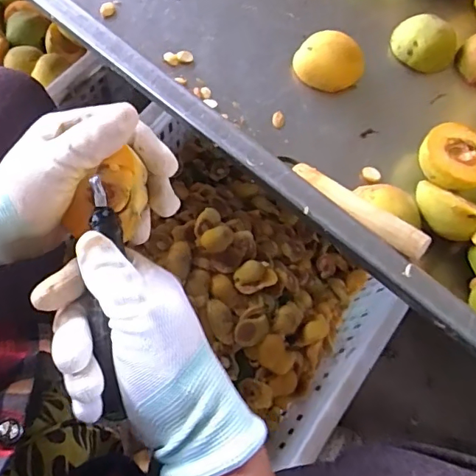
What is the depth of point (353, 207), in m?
0.359
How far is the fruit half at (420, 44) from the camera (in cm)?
46.2
